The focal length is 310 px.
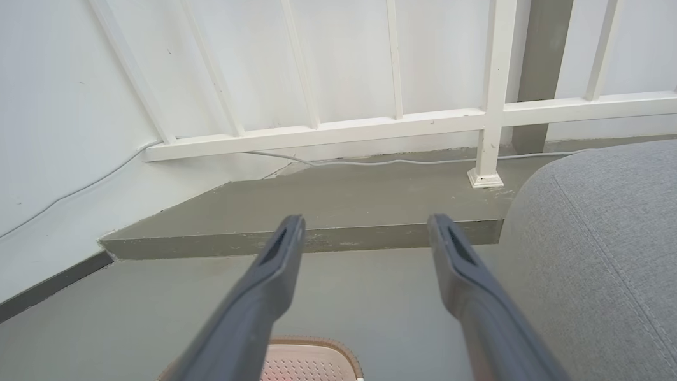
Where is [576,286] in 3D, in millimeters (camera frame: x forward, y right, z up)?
(262, 213, -86)

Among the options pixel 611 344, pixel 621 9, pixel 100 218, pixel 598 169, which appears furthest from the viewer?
pixel 100 218

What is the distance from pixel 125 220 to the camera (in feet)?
2.880

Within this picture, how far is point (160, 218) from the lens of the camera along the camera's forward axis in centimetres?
89.8

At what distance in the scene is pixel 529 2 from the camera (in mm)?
760

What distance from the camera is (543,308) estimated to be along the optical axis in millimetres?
305

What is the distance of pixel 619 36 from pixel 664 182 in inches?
21.05

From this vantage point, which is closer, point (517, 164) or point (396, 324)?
point (396, 324)

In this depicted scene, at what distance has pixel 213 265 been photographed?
80.6 cm

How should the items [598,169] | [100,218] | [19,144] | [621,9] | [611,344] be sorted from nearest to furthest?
1. [611,344]
2. [598,169]
3. [621,9]
4. [19,144]
5. [100,218]

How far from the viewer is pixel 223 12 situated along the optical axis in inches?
32.20

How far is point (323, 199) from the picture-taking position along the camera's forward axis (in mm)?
832

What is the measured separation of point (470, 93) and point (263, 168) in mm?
682

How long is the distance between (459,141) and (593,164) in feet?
2.017

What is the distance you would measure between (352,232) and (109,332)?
0.575 m

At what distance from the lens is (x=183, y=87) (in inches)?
32.93

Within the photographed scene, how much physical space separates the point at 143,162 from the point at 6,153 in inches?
10.43

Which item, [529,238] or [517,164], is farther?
[517,164]

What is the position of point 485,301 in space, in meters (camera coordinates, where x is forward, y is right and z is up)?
(0.071, 0.035, -0.026)

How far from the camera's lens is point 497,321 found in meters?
0.066

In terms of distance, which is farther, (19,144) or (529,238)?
(19,144)

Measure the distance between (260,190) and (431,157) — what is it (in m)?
0.515

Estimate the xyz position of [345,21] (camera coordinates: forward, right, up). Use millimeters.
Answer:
(829, 20, 443)
